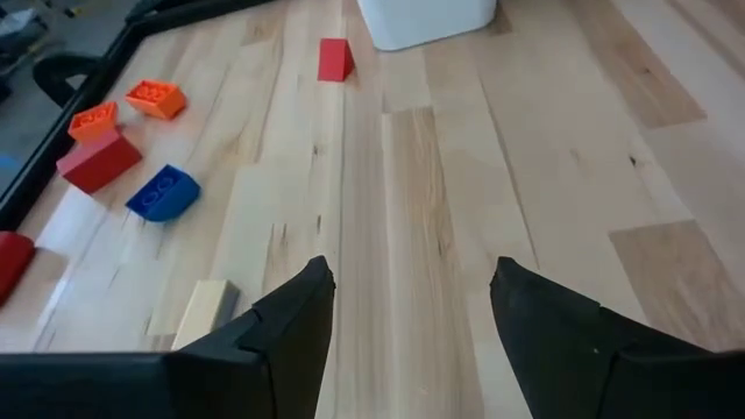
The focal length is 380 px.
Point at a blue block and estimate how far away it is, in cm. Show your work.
Location: (167, 196)
Opposite edges: (143, 218), (186, 175)
Size in the image = sqrt((186 - 143)**2 + (218 - 175)**2) = 61 px
Real size ~ 4.6 cm
Depth = focal length * real size / size in the image = 380 * 4.6 / 61 = 28.7 cm
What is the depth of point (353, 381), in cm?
20.3
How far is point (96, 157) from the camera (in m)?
0.35
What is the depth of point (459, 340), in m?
0.20
